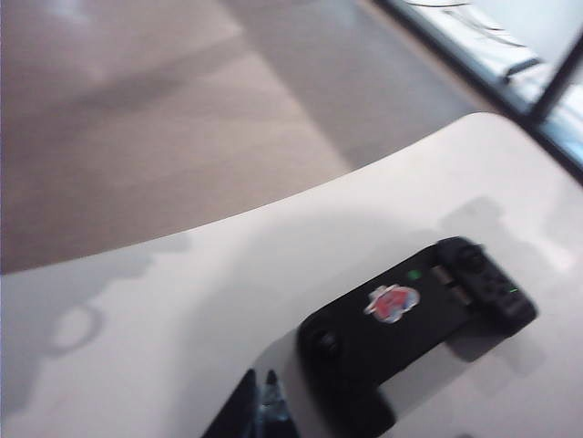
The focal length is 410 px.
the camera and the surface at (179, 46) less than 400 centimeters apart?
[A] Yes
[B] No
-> [A] Yes
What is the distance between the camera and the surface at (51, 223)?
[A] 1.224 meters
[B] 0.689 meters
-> [A] 1.224 meters
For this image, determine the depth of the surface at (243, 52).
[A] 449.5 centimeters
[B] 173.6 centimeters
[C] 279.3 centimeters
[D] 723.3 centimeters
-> [B] 173.6 centimeters
